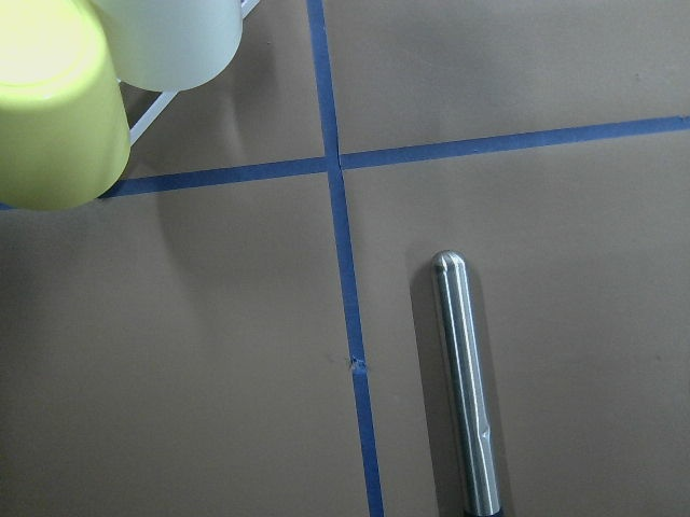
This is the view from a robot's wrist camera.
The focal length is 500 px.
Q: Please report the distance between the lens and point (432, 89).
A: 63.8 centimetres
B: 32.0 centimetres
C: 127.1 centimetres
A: B: 32.0 centimetres
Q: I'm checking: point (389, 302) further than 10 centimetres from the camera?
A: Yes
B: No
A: A: Yes
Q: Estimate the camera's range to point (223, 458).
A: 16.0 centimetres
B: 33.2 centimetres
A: B: 33.2 centimetres
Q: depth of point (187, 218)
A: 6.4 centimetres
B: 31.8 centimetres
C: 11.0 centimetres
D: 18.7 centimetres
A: B: 31.8 centimetres
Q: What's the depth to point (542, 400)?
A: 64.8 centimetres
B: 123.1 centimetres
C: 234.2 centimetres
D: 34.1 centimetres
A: D: 34.1 centimetres
